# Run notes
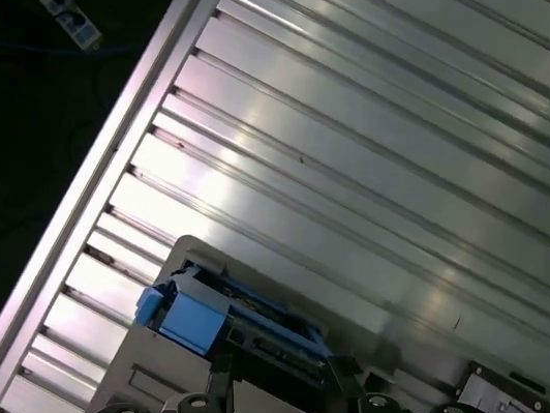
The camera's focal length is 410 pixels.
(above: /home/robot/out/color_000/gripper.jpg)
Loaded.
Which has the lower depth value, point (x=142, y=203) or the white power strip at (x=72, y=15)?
Going with point (x=142, y=203).
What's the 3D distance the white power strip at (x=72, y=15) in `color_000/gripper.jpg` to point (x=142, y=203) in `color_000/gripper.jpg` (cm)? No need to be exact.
109 centimeters
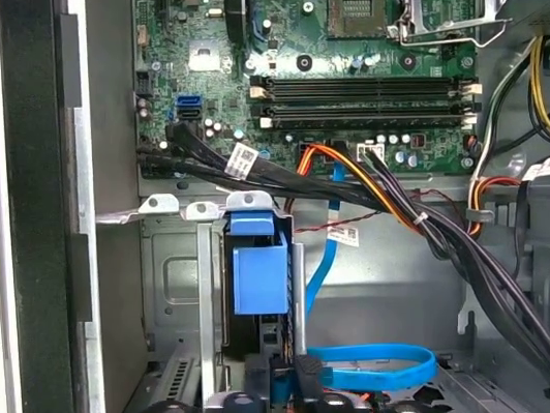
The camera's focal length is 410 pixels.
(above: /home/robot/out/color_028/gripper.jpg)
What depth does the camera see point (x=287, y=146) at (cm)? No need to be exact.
It's about 30 centimeters away.
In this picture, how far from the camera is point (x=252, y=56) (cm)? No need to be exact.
I'd estimate 30 centimeters.
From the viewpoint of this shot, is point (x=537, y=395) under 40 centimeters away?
yes
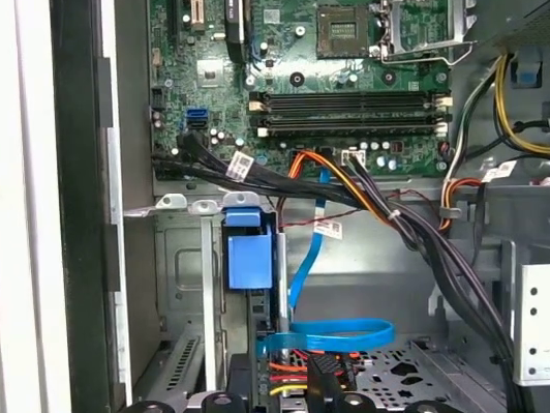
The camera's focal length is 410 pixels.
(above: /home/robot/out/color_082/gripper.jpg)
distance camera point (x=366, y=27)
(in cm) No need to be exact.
I'd estimate 34 centimeters.
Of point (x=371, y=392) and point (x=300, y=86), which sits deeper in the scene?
It would be point (x=300, y=86).
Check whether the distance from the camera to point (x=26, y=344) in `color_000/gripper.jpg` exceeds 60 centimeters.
no
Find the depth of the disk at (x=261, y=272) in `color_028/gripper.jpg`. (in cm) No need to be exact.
Looks like 16 centimeters.
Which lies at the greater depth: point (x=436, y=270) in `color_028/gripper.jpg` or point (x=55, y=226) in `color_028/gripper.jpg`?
I think point (x=436, y=270) in `color_028/gripper.jpg`.
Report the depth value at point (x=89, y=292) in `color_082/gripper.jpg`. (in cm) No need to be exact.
It's 18 centimeters away.
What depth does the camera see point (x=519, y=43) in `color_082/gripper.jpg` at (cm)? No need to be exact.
Around 31 centimeters.
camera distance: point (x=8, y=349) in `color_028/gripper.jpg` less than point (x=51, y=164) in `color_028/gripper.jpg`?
no
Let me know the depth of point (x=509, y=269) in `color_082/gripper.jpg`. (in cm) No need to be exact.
Roughly 35 centimeters.
